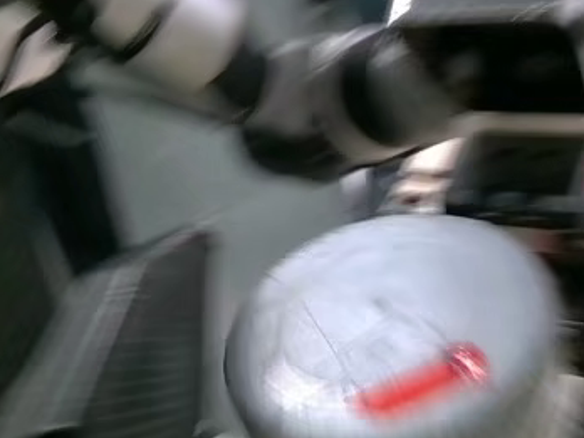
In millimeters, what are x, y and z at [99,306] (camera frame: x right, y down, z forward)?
(-22, 10, 78)

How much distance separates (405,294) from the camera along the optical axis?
0.292 ft

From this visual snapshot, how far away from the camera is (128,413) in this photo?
0.078 m

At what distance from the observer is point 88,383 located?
2.89 inches

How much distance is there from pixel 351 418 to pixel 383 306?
17mm

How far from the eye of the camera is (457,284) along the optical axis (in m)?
0.089

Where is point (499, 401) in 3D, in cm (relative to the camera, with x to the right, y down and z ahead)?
(2.4, 2.1, 7.6)

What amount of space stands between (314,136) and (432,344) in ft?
0.841

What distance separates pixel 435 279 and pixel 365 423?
0.080 feet

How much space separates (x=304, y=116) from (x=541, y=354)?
0.838 feet

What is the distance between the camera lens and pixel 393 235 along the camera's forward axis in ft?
0.339

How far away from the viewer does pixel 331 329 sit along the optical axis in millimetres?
88

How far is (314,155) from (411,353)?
26.4 cm

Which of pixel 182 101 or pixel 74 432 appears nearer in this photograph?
pixel 74 432

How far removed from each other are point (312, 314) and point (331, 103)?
0.779ft

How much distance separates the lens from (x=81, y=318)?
3.05 inches

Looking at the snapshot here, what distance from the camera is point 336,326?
0.088 meters

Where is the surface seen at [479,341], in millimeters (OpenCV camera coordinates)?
(24, 15, 82)

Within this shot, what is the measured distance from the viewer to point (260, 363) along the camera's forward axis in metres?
0.089
